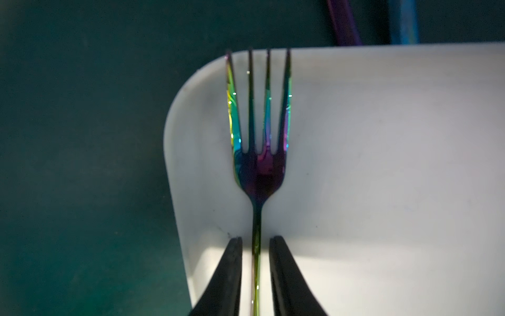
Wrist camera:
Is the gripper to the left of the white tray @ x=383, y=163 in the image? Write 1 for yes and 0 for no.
1
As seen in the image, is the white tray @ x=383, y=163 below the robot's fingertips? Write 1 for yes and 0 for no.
0
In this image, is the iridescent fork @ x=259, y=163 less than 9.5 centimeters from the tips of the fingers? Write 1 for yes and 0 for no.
1
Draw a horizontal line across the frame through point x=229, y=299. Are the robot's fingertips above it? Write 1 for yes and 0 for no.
1
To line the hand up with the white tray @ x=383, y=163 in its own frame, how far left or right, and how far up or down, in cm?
5.9 centimeters to the right; 4.8 centimeters up
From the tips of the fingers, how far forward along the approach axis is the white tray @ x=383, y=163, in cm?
about 0.8 centimeters
